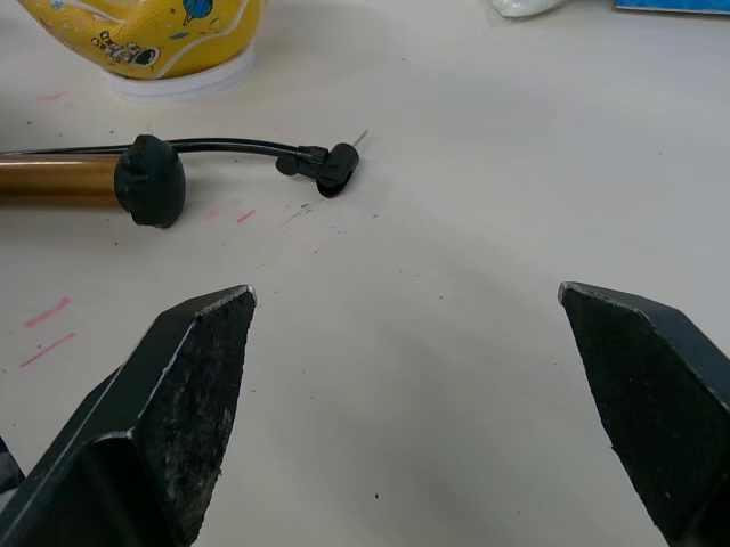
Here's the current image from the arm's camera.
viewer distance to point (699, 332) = 6.9 cm
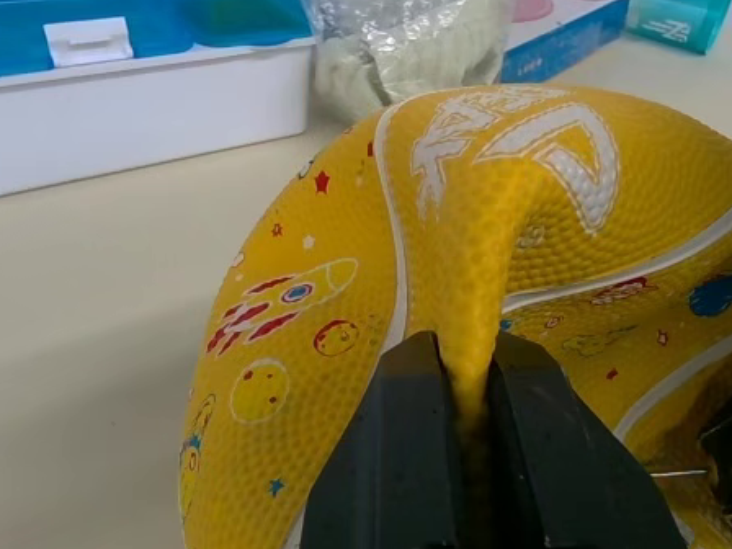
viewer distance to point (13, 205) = 34.1 cm
